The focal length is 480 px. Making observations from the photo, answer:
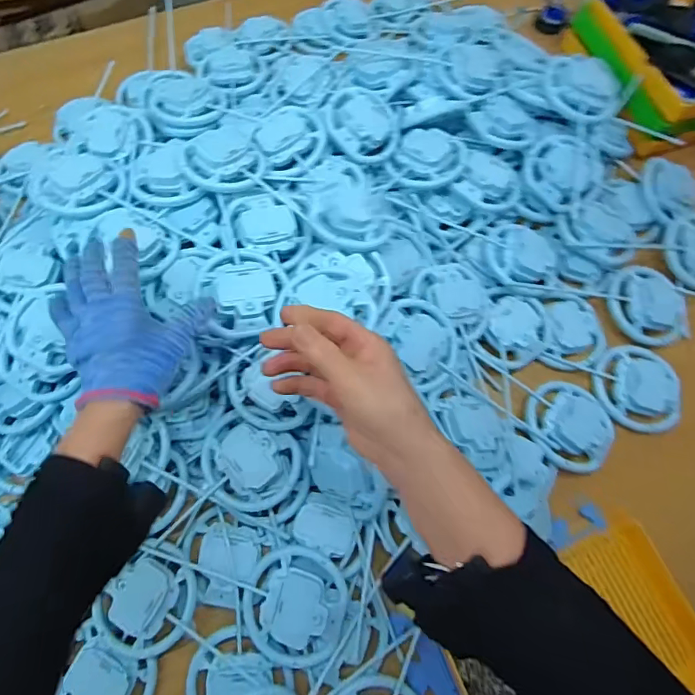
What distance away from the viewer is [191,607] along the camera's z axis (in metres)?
0.505

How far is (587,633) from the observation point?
14.17 inches

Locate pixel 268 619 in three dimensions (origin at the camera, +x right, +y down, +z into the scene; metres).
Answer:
(-0.083, 0.265, 0.491)

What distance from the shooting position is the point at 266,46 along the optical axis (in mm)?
758

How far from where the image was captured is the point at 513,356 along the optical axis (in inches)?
24.99

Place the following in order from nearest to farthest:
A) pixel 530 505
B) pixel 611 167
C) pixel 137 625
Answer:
1. pixel 137 625
2. pixel 530 505
3. pixel 611 167

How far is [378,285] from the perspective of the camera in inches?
21.23

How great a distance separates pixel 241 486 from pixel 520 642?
271 millimetres

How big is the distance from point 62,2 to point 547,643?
1.457 meters

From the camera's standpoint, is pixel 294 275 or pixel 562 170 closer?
pixel 294 275

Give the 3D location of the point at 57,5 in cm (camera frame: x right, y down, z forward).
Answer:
(-69.6, -82.2, 100.9)

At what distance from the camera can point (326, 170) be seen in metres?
0.587

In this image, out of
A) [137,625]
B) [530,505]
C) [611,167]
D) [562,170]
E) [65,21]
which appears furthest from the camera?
[65,21]

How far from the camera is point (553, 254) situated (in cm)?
68.8

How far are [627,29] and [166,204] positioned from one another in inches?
28.54

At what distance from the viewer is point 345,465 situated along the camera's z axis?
48.6 cm

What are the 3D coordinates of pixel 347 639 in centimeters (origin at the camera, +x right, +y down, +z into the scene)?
(-0.6, 29.0, 51.4)

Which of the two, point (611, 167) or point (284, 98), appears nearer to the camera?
point (284, 98)

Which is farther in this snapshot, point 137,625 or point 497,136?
point 497,136

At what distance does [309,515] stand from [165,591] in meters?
0.166

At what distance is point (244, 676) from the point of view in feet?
1.606

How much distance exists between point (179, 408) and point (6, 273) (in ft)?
0.871

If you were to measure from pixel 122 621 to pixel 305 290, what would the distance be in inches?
14.92
